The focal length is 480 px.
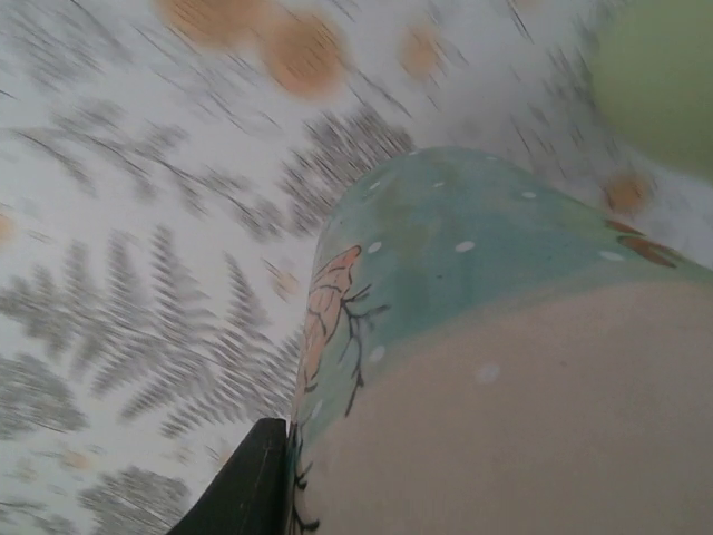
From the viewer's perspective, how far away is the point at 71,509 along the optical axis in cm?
23.7

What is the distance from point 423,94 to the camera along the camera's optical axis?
0.608 ft

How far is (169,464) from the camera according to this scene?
9.12 inches

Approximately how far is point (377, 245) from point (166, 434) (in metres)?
0.185

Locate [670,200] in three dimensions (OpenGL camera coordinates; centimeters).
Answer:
(12.9, 2.8, -20.8)

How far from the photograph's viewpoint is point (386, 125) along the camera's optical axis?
7.39 inches

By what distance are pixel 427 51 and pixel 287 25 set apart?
5.2 cm

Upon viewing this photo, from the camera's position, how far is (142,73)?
17.3 centimetres

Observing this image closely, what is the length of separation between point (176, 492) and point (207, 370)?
7.6 cm

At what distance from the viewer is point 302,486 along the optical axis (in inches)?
2.44

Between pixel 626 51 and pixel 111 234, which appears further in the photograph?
pixel 111 234

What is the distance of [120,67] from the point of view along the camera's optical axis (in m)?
0.172

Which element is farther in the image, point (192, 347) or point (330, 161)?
point (192, 347)

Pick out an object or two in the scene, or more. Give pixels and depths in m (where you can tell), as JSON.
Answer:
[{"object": "pale yellow-green cup", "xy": [711, 78], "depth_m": 0.127}, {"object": "beige patterned mug", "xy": [531, 369]}]

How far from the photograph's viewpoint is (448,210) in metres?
0.095

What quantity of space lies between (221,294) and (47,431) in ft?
0.381

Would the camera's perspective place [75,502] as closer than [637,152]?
No

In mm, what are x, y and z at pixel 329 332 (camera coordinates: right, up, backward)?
(-5, -11, -80)
